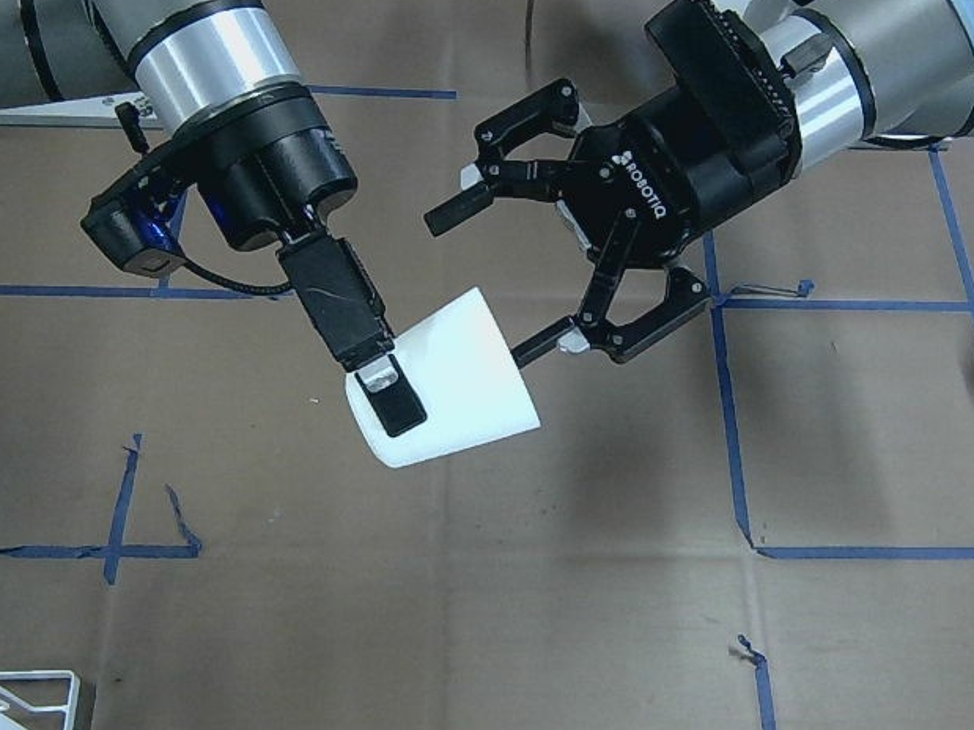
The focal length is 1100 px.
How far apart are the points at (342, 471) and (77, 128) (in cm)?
45.0
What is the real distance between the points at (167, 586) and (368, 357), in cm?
39.1
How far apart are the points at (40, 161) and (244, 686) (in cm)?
54.8
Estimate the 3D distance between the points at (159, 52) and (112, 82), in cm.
12.9
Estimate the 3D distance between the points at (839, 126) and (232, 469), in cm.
54.9
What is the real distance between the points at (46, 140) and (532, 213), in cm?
46.6
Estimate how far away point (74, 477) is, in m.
0.868
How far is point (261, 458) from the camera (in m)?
0.891
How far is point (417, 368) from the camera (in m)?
0.552
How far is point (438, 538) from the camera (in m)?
0.859
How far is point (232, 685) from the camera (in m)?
0.796
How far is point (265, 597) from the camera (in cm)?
83.0
